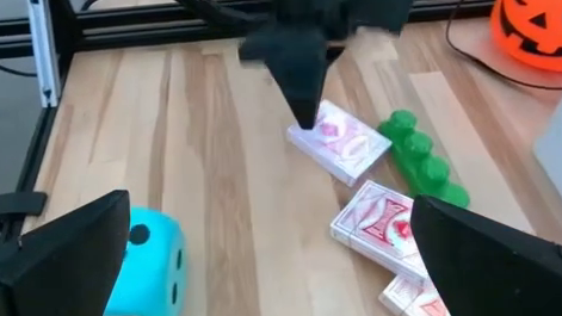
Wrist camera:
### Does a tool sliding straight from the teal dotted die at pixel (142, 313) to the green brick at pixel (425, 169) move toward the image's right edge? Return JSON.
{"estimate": "yes"}

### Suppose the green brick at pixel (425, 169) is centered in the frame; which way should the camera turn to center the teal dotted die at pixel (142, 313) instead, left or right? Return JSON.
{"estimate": "left"}

